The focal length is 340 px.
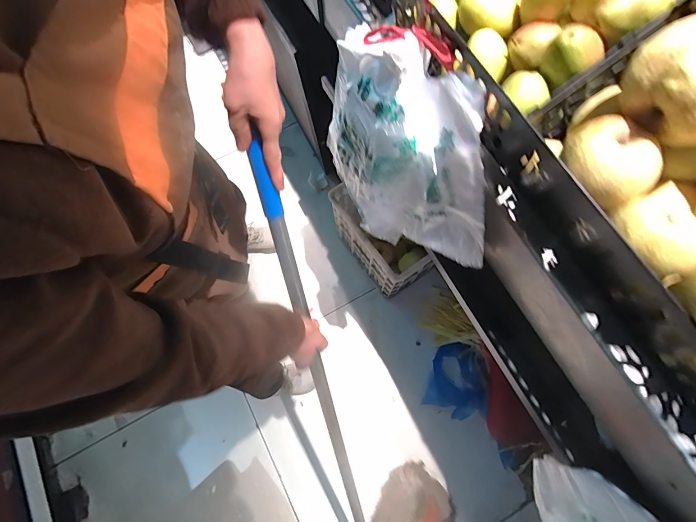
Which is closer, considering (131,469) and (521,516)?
(521,516)

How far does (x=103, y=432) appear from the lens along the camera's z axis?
1148mm

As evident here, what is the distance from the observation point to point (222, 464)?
1.113m

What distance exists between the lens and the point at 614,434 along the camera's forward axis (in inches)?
18.64

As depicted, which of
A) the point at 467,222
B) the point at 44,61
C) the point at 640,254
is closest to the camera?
the point at 44,61

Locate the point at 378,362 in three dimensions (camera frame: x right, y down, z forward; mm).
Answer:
(108, 359, 1191)

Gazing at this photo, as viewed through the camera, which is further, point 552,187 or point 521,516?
point 521,516

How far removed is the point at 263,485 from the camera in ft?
3.582

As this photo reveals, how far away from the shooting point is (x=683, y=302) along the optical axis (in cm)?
30.8

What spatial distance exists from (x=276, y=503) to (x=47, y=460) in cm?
77.1

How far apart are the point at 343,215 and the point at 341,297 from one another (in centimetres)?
35.1

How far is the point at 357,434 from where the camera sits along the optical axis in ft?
3.730

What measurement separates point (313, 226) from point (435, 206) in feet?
2.734

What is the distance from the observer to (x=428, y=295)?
1.245 meters

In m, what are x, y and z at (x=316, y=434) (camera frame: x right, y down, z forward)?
(-0.105, 0.584, 1.131)

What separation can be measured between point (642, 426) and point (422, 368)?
0.795 m

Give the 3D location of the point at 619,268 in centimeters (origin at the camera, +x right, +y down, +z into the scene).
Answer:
(28.7, 0.8, 35.7)

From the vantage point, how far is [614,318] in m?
0.416

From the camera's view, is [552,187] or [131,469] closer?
[552,187]

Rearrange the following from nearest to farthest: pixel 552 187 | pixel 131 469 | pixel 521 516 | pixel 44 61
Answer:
pixel 44 61 → pixel 552 187 → pixel 521 516 → pixel 131 469

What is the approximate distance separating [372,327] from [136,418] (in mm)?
862

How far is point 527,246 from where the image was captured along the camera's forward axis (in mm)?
445

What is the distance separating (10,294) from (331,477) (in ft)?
3.855
